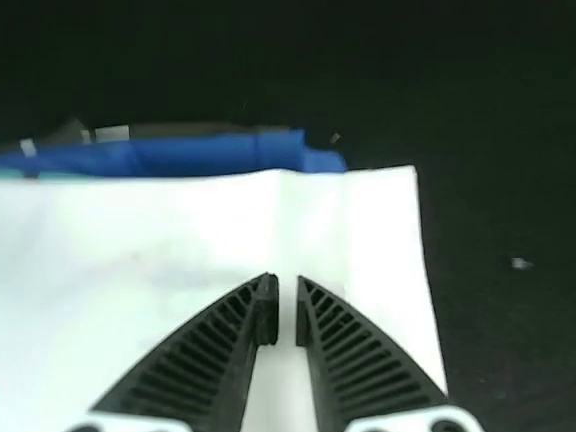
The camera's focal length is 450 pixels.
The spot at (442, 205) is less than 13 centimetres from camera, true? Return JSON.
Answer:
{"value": false}
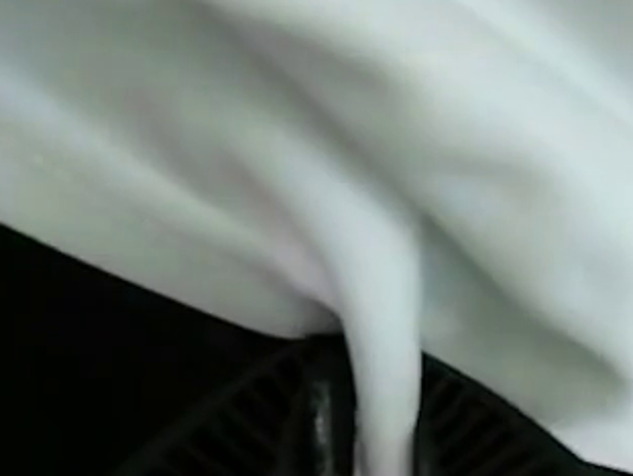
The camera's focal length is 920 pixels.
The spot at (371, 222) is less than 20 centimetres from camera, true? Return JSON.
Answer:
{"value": true}
